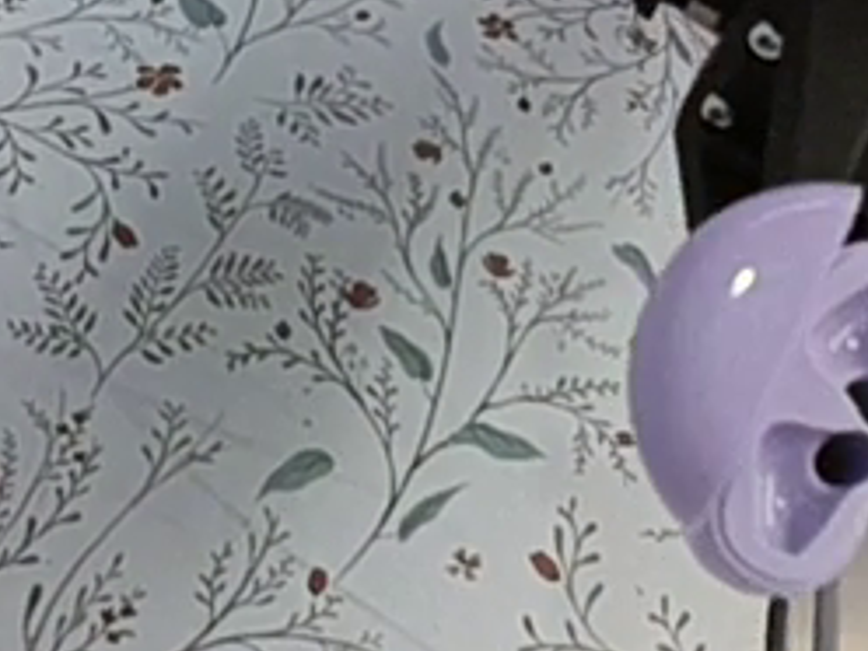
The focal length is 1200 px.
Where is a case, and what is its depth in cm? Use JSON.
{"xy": [789, 383], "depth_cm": 14.1}
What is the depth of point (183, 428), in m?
0.34
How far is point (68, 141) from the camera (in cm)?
40.2
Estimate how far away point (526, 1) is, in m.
0.54
